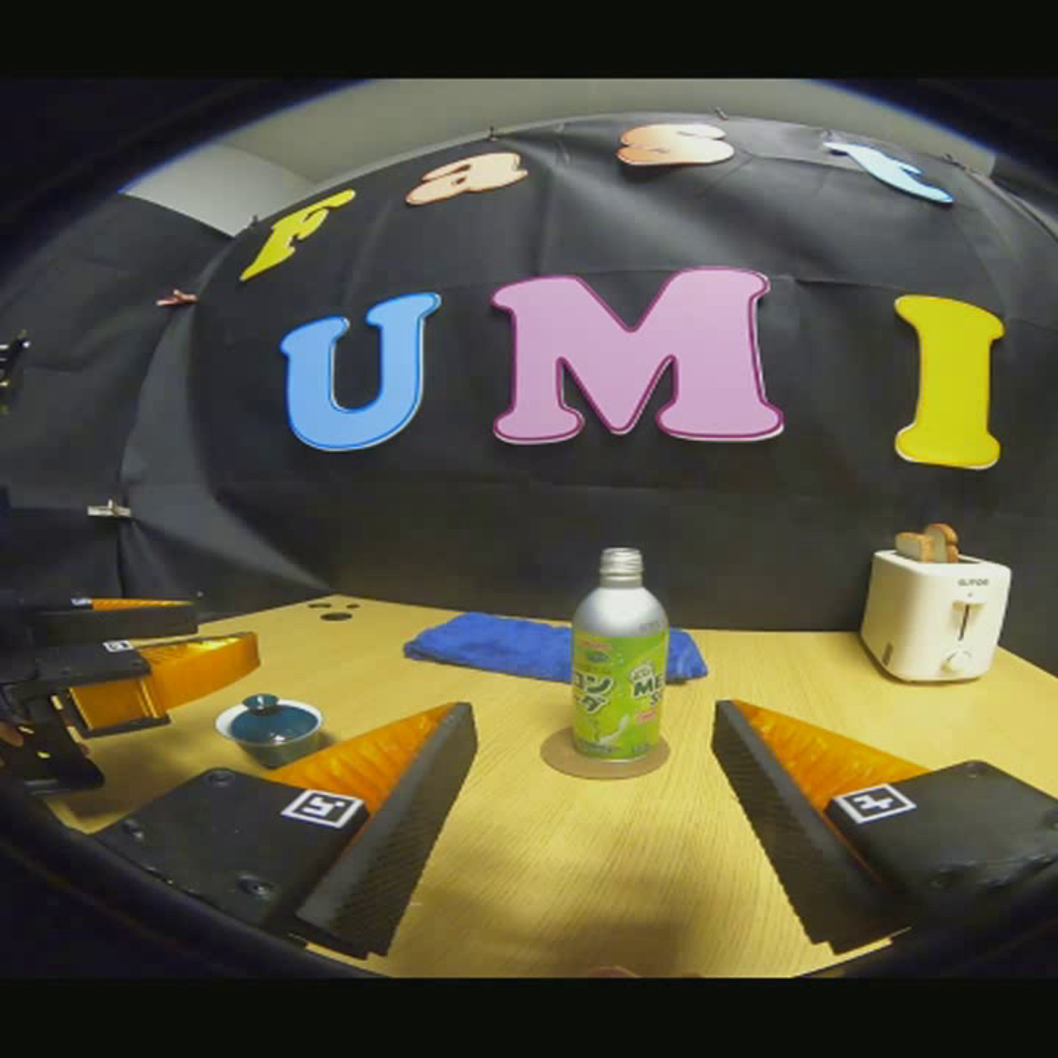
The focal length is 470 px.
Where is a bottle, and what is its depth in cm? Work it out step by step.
Pixel: (617, 673)
Edge pixels: (572, 655), (666, 655)
Span in pixels = 666 − 572 = 94 px
Actual span ≈ 6.3 cm
Distance from the camera = focal length × actual span / span in pixels = 470 × 6.3 / 94 = 31.5 cm
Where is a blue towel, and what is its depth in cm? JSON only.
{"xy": [479, 641], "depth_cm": 54.9}
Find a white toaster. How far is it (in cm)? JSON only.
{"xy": [936, 600], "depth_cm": 38.0}
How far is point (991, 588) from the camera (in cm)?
34.8
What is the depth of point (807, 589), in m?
0.582
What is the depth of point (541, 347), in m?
0.542
